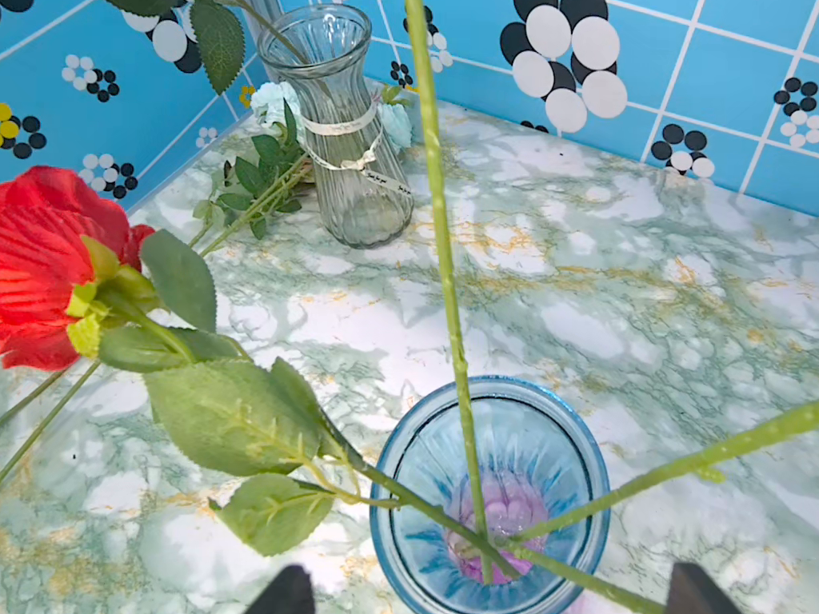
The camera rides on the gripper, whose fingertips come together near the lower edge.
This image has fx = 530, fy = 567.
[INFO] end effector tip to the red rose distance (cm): 19.6
